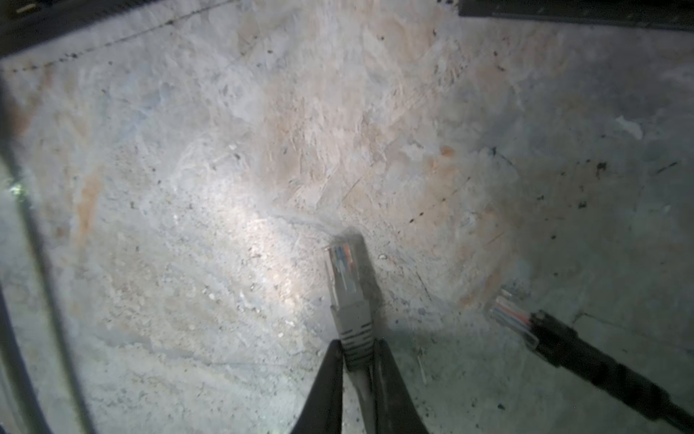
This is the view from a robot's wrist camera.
### How much distance separates the camera from the grey plug seen at 344,270? Give it in cm. No need to be exact.
about 9 cm

### Does the gap between the lens and the point at 381,313 exceed 16 cm?
no

### Checking: how far is the point at 538,55 from my camera right now? Give it in cm. No need to be exact.
about 9 cm

### Find the distance between the point at 252,256 and the camera. Give it in cm. No need to be exact.
about 10 cm

